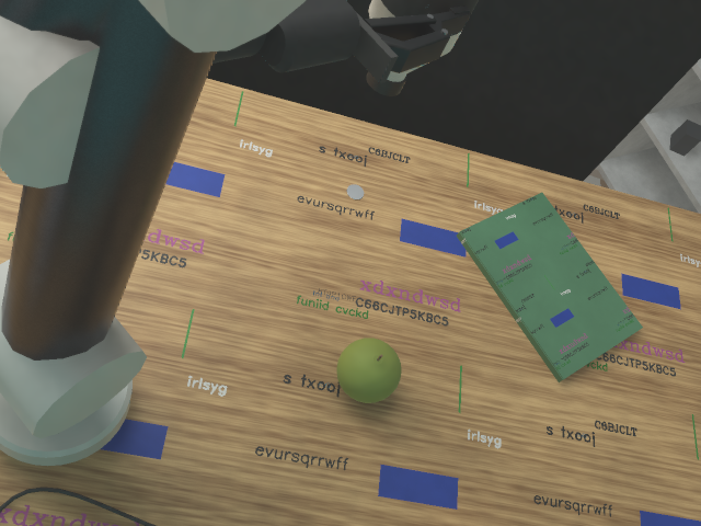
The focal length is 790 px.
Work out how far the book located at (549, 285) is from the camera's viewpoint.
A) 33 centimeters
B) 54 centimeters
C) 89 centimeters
C) 89 centimeters
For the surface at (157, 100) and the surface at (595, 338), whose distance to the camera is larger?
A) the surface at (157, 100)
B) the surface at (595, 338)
B) the surface at (595, 338)
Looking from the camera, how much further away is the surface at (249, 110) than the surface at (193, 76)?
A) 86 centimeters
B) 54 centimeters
B) 54 centimeters
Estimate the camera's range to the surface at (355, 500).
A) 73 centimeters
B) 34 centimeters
A) 73 centimeters
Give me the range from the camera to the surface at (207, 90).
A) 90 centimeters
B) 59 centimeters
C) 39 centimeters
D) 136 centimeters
A) 90 centimeters
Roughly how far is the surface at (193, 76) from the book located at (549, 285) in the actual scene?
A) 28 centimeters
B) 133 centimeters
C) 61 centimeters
C) 61 centimeters
